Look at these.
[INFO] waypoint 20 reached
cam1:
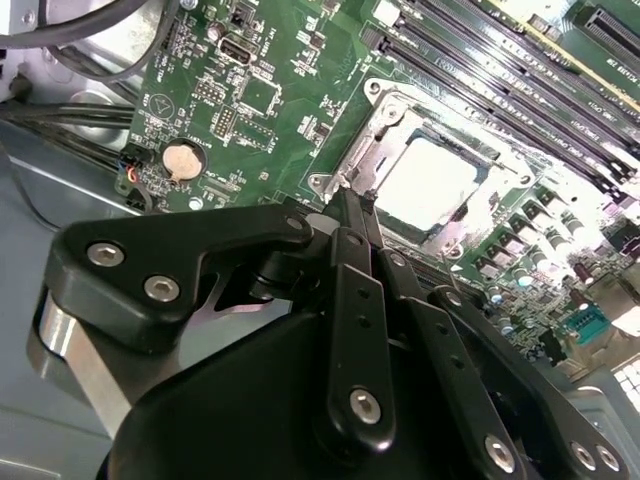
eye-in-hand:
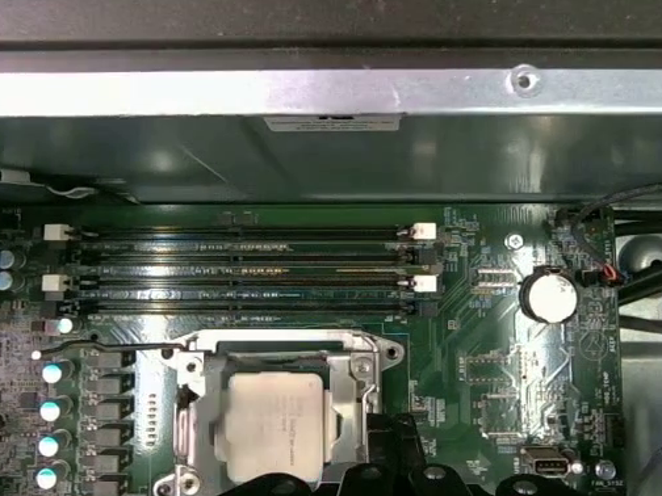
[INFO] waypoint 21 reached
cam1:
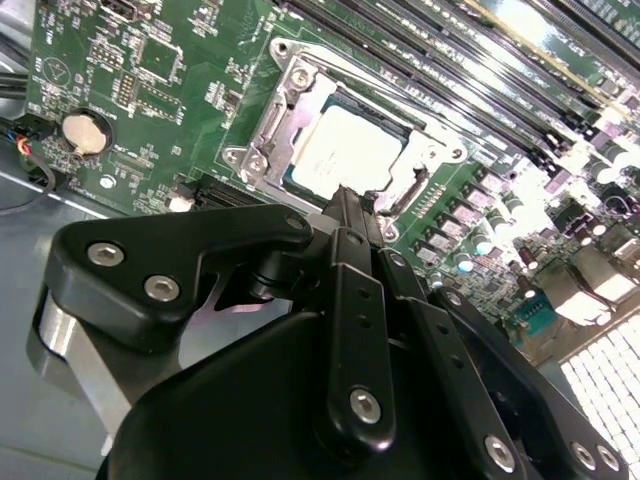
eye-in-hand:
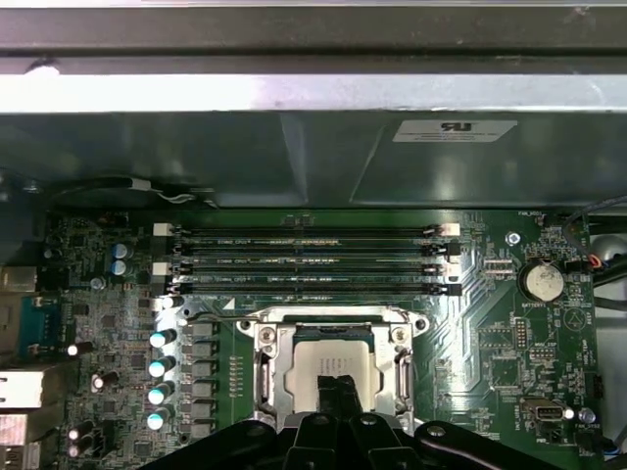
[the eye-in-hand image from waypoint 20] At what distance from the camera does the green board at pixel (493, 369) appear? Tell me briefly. That's 21.5 cm.
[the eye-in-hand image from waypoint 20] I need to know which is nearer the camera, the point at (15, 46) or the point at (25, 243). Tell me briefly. The point at (15, 46), it seems.
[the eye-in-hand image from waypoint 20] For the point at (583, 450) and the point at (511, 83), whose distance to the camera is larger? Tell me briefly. The point at (583, 450) is further away.
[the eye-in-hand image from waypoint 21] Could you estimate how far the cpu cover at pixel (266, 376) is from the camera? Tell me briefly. Roughly 20.0 cm.
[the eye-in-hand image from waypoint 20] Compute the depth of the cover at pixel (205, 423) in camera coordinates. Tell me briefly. About 20.5 cm from the camera.
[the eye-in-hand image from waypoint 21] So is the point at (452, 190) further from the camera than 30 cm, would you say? no
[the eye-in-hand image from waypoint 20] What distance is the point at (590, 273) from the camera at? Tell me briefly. Estimated at 21.3 cm.
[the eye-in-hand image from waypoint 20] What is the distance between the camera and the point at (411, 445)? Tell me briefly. Depth: 13.6 cm.
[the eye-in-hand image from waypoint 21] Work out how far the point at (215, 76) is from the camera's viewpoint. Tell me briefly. The point at (215, 76) sits about 6.6 cm away.
